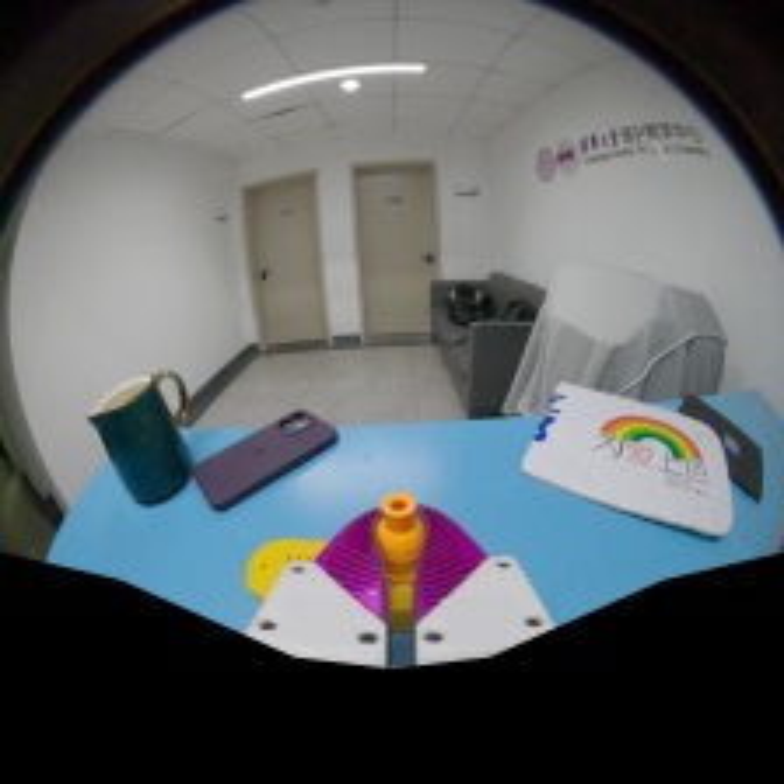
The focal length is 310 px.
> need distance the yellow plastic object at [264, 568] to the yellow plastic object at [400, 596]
90 mm.
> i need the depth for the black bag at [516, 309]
1912 mm.
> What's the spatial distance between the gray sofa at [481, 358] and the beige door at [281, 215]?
2897 mm.
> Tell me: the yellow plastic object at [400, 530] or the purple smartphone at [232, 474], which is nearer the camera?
The yellow plastic object.
